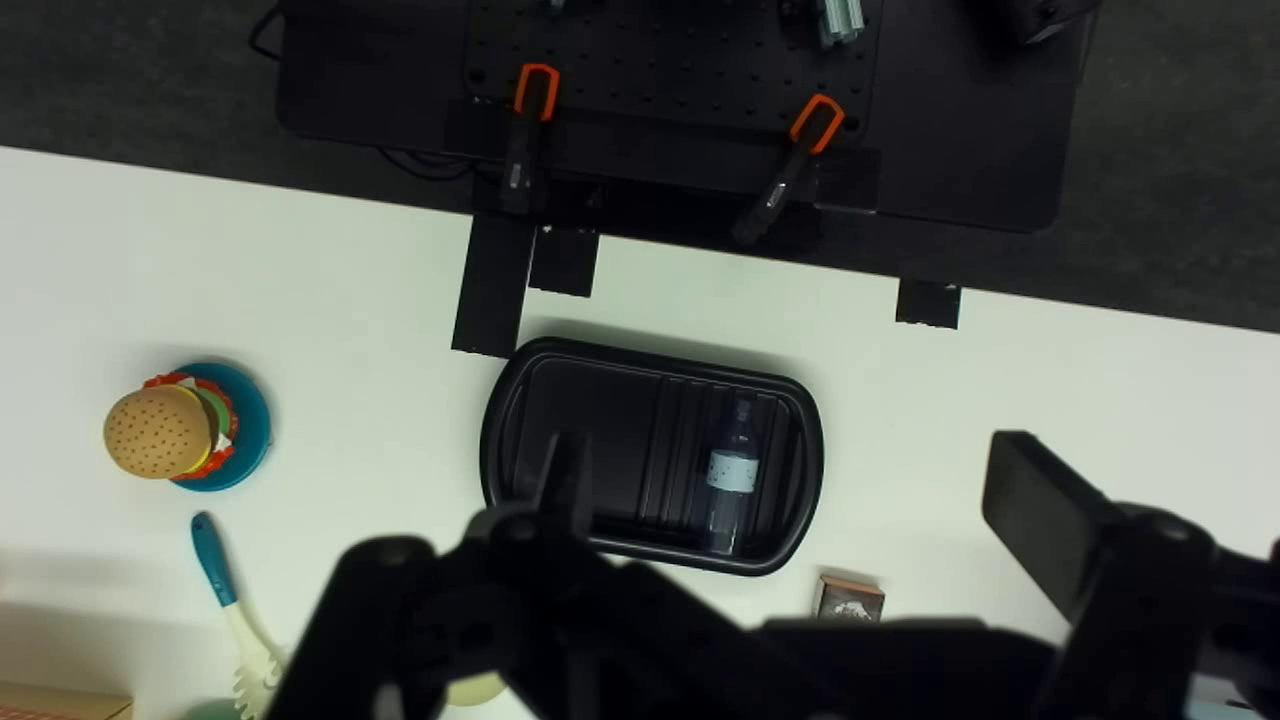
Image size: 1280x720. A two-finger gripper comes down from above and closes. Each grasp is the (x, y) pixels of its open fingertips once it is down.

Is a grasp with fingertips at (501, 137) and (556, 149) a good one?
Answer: Yes

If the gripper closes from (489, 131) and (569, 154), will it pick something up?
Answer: Yes

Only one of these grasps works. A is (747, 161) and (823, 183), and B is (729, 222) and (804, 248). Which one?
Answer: A

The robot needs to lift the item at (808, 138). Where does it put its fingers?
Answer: [[765, 163], [805, 191]]

